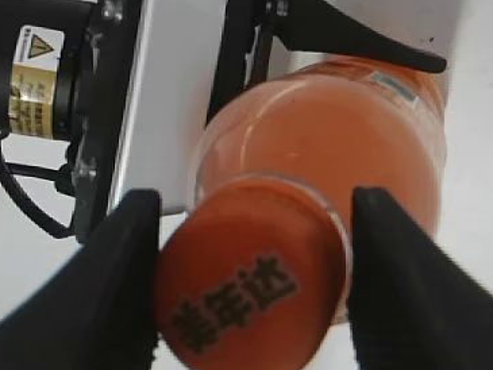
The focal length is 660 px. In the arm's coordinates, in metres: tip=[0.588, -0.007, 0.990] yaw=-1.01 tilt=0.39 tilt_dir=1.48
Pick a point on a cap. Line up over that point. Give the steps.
Cap: at (249, 300)
Where the gripper would land: (259, 239)
Gap right in the image: about 0.004 m
Gap up in the image: about 0.000 m
Image right, in the arm's axes = (cos(yaw), sin(yaw)) = (cos(-1.01), sin(-1.01)) = (0.532, -0.847)
Image up, in the arm's axes = (-sin(yaw), cos(yaw)) = (0.847, 0.532)
Move = gap right * image right + gap up * image up = 0.004 * (0.532, -0.847) + 0.000 * (0.847, 0.532) = (0.002, -0.003) m
New position = tip + move = (0.588, -0.007) + (0.002, -0.003) = (0.590, -0.010) m
Length of the move = sqrt(0.002^2 + (-0.003)^2) = 0.004 m
Already lined up (within 0.02 m)? 0.004 < 0.02, so yes
